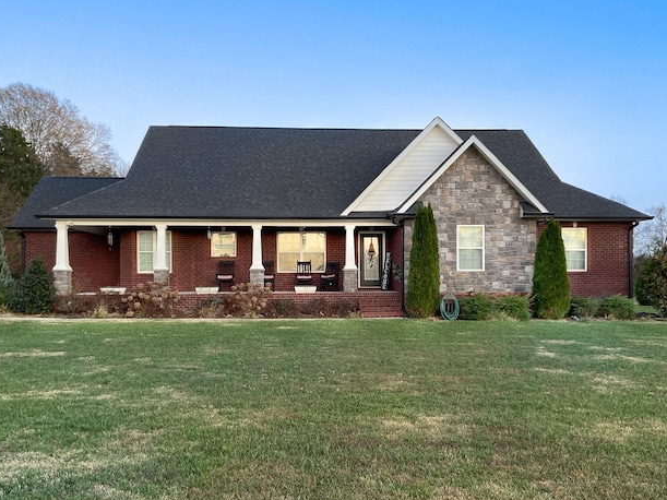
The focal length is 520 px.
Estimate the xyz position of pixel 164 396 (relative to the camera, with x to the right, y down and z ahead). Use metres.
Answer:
(-1.88, 1.64, 5.77)

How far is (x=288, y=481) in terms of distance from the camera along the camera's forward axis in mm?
3464

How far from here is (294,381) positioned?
21.3 feet

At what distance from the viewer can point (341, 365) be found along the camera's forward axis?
7.59m

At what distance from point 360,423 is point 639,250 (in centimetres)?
5480

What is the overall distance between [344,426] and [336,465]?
0.91 metres

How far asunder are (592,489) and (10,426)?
4804 mm

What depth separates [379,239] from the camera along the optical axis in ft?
63.5

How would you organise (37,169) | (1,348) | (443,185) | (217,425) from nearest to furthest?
(217,425) → (1,348) → (443,185) → (37,169)

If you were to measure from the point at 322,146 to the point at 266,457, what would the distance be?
18.2 meters

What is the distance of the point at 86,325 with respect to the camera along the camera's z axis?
41.6ft

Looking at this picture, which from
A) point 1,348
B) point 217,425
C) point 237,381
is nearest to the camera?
point 217,425

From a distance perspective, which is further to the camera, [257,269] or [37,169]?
[37,169]

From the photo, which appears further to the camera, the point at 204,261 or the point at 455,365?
the point at 204,261

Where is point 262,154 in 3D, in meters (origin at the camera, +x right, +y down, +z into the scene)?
(-2.82, -3.80, 20.59)

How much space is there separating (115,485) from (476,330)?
389 inches

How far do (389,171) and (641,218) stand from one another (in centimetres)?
878

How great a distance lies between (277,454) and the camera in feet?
13.0

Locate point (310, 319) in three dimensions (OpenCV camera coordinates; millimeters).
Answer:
(-649, 1962, 14634)

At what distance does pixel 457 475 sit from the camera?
3.57m

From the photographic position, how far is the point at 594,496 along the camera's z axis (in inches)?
129

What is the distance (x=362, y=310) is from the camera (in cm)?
1605
